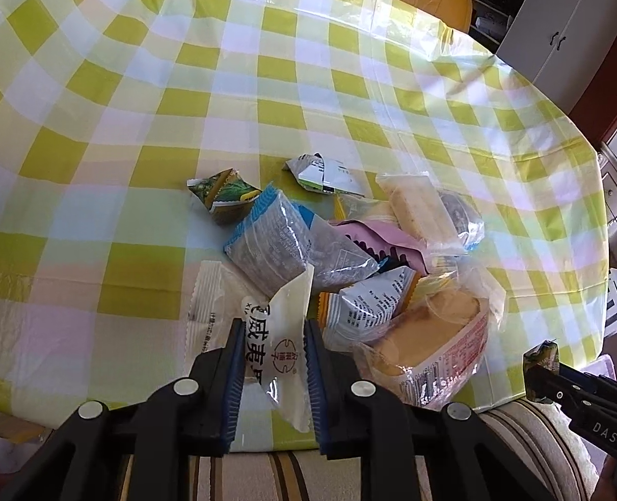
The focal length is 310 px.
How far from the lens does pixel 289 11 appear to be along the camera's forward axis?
40.7 cm

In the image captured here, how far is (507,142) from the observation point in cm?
47.2

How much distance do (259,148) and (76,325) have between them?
0.743 feet

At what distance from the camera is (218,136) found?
0.947 ft

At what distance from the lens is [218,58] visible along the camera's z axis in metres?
0.364

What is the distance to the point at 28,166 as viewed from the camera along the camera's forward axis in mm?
184

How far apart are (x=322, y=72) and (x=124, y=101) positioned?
0.286m

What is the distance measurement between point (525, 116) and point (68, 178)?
2.372 feet

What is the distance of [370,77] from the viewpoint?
0.448m

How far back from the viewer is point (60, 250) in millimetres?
175

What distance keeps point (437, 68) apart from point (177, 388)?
648 millimetres

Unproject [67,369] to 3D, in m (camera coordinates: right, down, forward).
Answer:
(-0.143, 0.073, 0.138)

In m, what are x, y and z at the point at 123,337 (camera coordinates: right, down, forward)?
(-0.112, 0.054, 0.163)

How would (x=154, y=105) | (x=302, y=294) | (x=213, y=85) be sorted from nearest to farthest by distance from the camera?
(x=302, y=294) → (x=154, y=105) → (x=213, y=85)

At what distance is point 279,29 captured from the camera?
1.327ft

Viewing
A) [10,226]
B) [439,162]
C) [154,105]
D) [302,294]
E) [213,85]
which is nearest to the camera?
[302,294]

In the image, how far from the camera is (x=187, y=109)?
29.9 centimetres

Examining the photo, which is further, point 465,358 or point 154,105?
point 154,105

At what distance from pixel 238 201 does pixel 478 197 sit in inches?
13.28

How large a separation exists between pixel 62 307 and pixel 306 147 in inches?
10.65

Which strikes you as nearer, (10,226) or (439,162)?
(10,226)

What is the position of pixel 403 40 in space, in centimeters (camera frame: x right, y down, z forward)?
(19.3, -39.7, 48.2)

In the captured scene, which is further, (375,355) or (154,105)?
(154,105)
